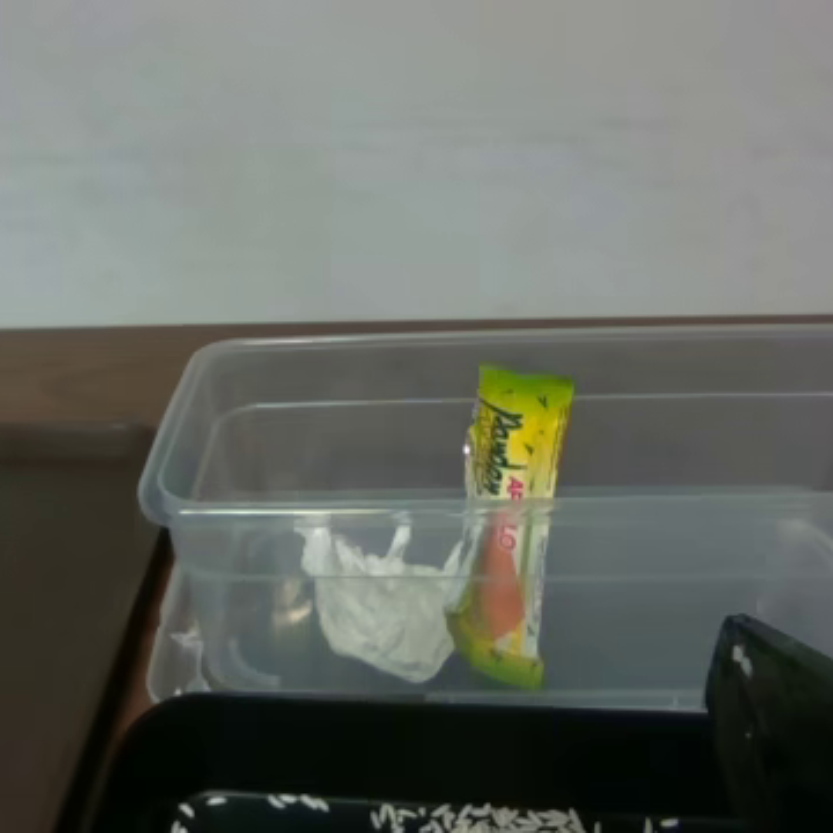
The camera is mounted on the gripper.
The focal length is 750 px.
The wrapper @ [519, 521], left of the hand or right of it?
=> right
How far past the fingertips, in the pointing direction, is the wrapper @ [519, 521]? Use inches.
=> 5.1
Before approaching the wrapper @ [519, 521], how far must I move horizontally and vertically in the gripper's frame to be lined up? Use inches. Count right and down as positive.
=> 2.4, 2.3
